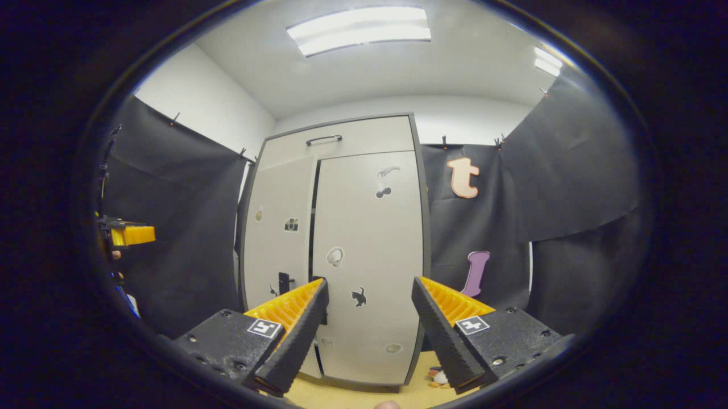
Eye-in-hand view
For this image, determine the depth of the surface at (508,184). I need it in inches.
30.2
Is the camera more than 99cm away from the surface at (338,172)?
No
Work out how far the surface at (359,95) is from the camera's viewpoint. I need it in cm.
173.0
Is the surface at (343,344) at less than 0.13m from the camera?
No
